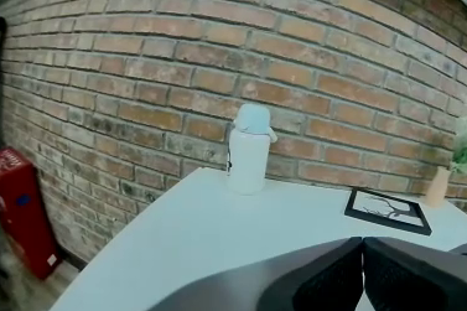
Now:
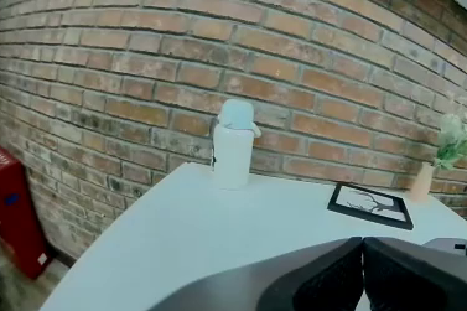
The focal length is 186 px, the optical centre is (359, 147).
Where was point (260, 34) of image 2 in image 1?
[275, 39]
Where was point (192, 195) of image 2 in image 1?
[207, 199]
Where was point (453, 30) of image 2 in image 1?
[465, 33]
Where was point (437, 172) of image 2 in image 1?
[452, 177]
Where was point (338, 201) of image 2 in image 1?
[355, 206]
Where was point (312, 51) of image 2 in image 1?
[327, 56]
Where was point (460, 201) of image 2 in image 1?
out of view
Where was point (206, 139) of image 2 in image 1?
[221, 144]
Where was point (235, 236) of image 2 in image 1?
[253, 241]
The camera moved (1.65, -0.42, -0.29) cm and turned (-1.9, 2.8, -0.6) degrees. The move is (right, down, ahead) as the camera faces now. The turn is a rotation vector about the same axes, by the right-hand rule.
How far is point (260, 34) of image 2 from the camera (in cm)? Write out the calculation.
In image 1: (275, 39)
Lens distortion: too large to triangulate
Depth by eye ≈ 37.4 cm
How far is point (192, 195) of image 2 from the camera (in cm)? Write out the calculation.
In image 1: (207, 199)
Lens distortion: too large to triangulate
Depth by eye ≈ 27.9 cm
